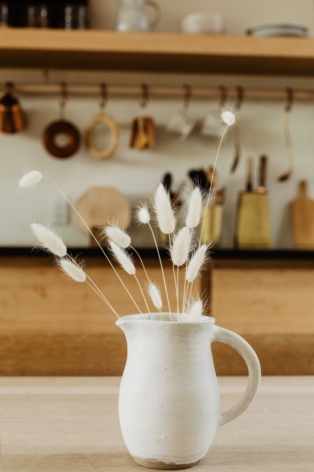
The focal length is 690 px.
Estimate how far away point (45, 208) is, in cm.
217.7
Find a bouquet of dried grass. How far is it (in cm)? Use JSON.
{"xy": [122, 244], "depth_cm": 100.2}
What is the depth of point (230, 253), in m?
1.80
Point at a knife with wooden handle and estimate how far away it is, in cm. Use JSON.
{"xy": [262, 175], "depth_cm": 214.5}
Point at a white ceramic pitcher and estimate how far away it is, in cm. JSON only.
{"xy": [175, 389], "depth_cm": 99.5}
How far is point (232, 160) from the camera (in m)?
2.21
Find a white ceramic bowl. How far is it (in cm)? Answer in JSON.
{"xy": [202, 23], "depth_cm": 200.6}
